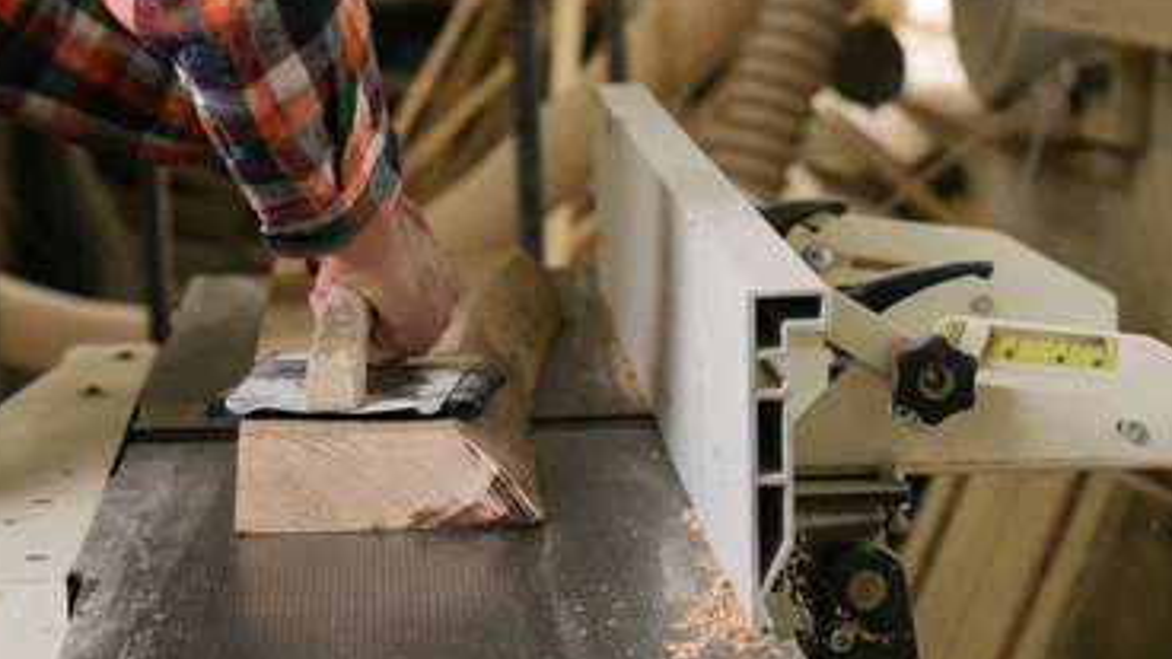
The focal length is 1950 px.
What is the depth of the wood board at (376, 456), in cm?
105.9
